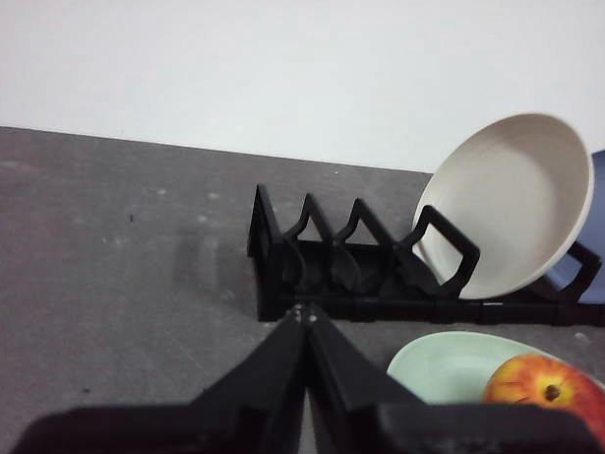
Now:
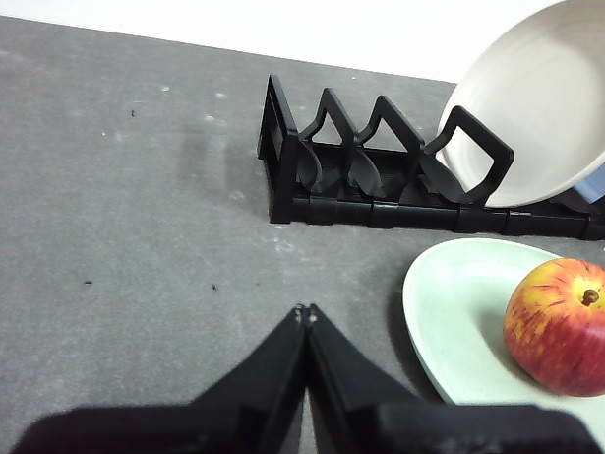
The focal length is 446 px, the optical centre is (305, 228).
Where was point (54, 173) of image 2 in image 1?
[57, 281]
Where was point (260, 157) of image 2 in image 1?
[249, 255]
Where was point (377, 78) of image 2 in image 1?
[358, 171]
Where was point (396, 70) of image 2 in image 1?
[376, 164]
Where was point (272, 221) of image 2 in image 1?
[260, 319]
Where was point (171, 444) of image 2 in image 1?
on the gripper
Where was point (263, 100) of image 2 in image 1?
[252, 202]
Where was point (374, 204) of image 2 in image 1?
[355, 299]
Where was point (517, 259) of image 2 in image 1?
[491, 352]
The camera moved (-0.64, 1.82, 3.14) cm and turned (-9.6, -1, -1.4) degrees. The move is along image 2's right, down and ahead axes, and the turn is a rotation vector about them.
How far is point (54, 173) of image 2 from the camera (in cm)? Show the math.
Same point in image 1: (57, 281)
Lens distortion: small
Without the rotation = (57, 281) rotated by (9.6, 1, 1.4) degrees = (68, 200)
Parallax in y = 200 - 173 = 27 px
Pixels from centre = 200 - 228 = -28 px
Depth = (focal length · move down - pixels from centre · move ahead) / parallax = (446 · 1.82 - (-28) · 3.14) / 27 = (811.72 - (-87.92)) / 27 = 899.64 / 27 = 33.3 cm
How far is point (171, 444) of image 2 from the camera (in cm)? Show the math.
Same point in image 1: it moves with the camera, so can't triangulate
Depth ≈ 5.2 cm
